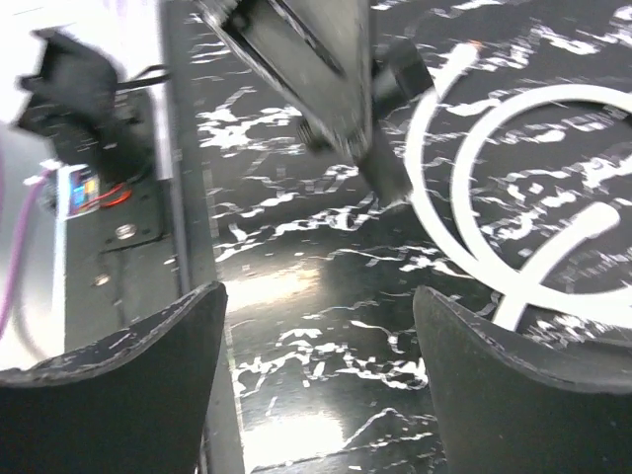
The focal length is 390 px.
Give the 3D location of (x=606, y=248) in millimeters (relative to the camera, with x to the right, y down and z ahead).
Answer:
(266, 7, 354)

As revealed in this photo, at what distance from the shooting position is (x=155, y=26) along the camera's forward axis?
50.7cm

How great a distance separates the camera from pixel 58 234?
1.362 feet

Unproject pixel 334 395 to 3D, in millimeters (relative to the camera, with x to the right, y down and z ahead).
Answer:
(13, 135, 337)

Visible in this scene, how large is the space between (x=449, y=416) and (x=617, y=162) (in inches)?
15.73

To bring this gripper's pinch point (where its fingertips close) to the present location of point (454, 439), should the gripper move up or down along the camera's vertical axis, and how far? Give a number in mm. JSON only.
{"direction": "down", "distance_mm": 33}

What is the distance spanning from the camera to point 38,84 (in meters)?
0.284

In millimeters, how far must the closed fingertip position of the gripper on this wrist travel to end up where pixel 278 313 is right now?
225

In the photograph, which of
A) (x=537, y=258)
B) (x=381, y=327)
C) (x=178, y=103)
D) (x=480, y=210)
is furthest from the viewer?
(x=178, y=103)

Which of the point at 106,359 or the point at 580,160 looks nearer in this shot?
the point at 106,359

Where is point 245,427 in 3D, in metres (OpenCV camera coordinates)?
(-0.065, 0.162, 0.336)

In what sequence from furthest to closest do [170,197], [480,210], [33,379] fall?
[170,197] → [480,210] → [33,379]

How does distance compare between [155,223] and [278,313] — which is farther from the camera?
[155,223]

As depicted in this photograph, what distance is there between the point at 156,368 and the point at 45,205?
43.8 cm

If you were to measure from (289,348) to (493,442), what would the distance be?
0.950 feet

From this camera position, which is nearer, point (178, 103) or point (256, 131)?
point (256, 131)

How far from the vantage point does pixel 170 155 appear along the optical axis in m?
0.439

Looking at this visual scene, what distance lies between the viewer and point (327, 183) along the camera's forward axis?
405 millimetres

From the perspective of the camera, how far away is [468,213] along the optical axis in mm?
364

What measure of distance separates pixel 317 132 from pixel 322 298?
0.215m

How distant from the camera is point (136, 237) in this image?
0.398 m

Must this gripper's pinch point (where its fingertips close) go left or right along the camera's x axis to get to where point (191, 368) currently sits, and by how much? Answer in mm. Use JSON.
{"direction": "left", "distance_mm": 36}

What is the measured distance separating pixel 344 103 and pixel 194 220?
0.956 feet

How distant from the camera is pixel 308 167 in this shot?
1.356 feet

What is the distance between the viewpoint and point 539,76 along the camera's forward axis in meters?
0.422

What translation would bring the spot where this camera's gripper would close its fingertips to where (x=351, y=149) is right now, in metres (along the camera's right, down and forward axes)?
(0.016, -0.060, 0.024)

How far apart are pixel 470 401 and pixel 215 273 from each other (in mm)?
330
